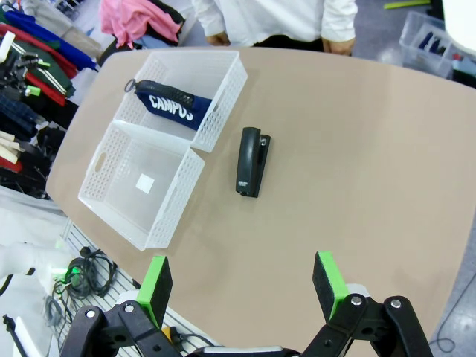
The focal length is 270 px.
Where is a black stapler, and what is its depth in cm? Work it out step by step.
Position in the image: (255, 144)
Edge pixels: (244, 196), (257, 128)
Size in the image = √((257 − 244)² + (196 − 128)²) = 69 px
True size ≈ 11.6 cm
Distance from the camera = focal length × true size / size in the image = 270 × 11.6 / 69 = 45.4 cm
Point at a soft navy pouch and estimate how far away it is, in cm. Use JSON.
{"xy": [186, 108], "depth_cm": 52.5}
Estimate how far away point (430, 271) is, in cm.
31.6
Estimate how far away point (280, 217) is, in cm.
44.7
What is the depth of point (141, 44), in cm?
201.0
